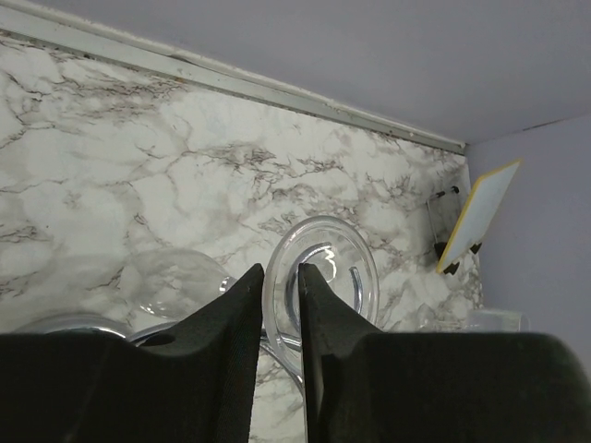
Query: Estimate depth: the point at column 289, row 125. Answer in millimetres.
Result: ~516 mm
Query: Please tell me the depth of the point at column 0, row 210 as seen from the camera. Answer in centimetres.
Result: ~28.6 cm
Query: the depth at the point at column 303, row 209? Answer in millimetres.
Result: ~518 mm
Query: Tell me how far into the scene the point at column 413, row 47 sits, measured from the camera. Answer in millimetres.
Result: ~458 mm
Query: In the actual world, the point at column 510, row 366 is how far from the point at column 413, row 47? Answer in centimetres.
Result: ~50.5 cm
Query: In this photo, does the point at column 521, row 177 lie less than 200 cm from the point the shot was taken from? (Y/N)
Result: Y
